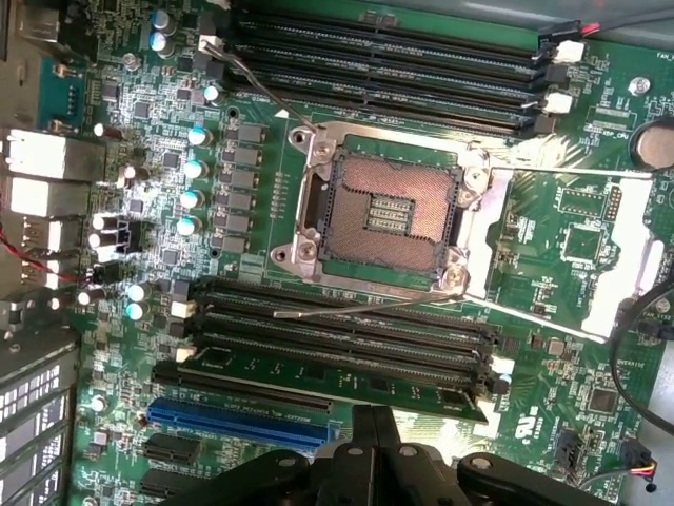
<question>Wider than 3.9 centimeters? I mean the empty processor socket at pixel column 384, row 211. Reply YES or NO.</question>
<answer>YES</answer>
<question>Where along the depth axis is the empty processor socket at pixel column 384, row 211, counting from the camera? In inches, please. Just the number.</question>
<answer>7.7</answer>
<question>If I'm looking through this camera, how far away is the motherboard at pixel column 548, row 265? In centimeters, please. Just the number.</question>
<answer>19.7</answer>
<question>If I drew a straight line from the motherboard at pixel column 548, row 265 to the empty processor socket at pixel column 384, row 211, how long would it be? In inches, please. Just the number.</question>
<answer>3.2</answer>
